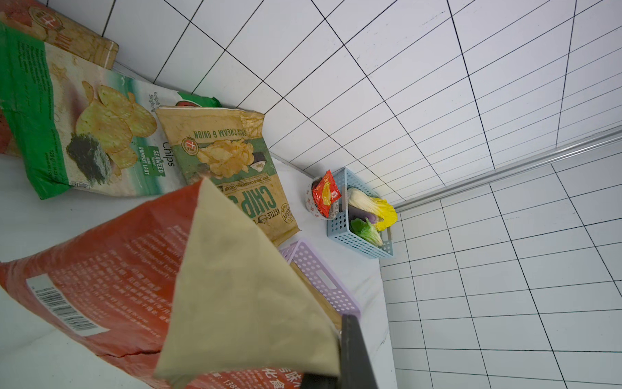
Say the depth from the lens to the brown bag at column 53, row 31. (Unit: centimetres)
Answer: 33.9cm.
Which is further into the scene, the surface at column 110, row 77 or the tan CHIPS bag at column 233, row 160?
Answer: The tan CHIPS bag at column 233, row 160.
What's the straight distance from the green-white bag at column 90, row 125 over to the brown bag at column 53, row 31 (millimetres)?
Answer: 123mm.
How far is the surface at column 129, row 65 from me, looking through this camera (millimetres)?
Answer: 429mm.
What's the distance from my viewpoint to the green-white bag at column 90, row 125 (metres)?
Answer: 0.339m.
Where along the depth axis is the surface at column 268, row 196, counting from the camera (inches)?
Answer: 20.7in.
